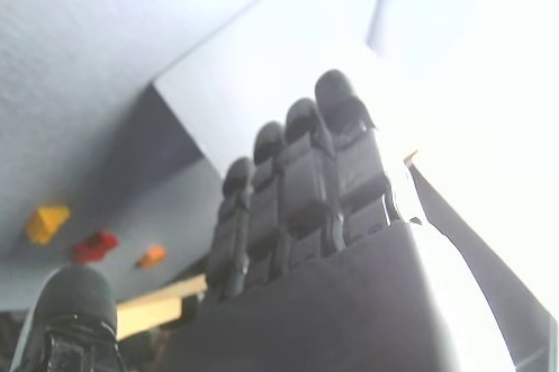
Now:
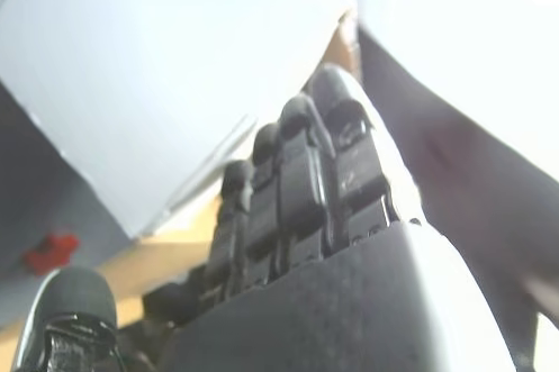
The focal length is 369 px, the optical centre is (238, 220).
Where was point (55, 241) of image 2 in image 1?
[103, 237]
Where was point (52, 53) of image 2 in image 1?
[221, 105]
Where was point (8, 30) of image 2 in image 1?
[185, 79]
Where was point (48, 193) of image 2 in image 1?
[121, 197]
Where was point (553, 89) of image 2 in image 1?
[512, 195]
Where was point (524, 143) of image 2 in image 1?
[484, 229]
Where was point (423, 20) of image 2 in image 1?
[429, 127]
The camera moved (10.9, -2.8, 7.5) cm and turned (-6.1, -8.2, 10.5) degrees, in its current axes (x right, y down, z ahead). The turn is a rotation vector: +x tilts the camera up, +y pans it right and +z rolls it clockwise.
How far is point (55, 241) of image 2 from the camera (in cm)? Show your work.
Same point in image 1: (103, 237)
Lens distortion: small
Corrected for the turn = (103, 237) rotated by (6.1, 8.2, -10.5) degrees = (162, 217)
Disparity in x = 162 − 55 = 107 px
Pixels from centre = 162 − 238 = -76 px
Depth = (focal length × move right − pixels from centre × move ahead) ÷ disparity = (369 × 10.9 − (-76) × 7.5) ÷ 107 = (4022.1 − (-570)) ÷ 107 = 4592.1 ÷ 107 = 42.9 cm
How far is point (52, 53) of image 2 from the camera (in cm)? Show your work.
Same point in image 1: (221, 105)
Lens distortion: small
Corrected for the turn = (221, 105) rotated by (6.1, 8.2, -10.5) degrees = (249, 61)
Disparity in x = 249 − 52 = 197 px
Pixels from centre = 249 − 238 = 11 px
Depth = (focal length × move right − pixels from centre × move ahead) ÷ disparity = (369 × 10.9 − 11 × 7.5) ÷ 197 = (4022.1 − 82.5) ÷ 197 = 3939.6 ÷ 197 = 20.0 cm
